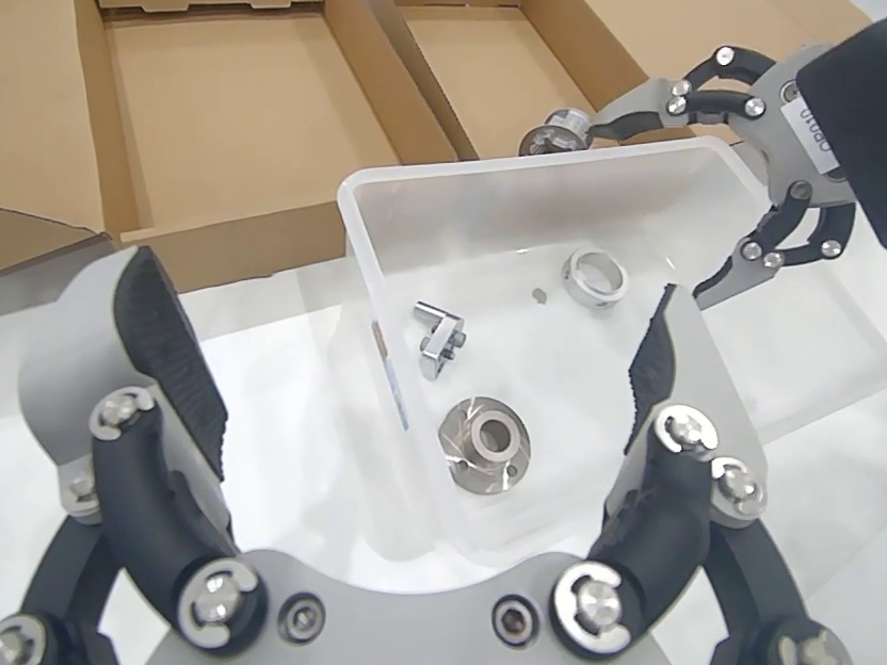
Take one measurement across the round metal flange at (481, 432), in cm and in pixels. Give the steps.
Actual size ≈ 5.6 cm
Edge pixels: (470, 399), (502, 492)
Size in pixels = √((502 - 470)² + (492 - 399)²) = 98 px
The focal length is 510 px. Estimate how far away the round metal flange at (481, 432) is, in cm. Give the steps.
Depth = focal length · actual size / size in pixels = 510 · 5.6 / 98 = 29.1 cm
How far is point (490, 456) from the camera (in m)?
0.29
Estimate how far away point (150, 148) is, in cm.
38.7
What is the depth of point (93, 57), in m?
0.36
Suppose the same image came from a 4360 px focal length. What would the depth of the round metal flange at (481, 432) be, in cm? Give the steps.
Depth = focal length · actual size / size in pixels = 4360 · 5.6 / 98 = 249.1 cm
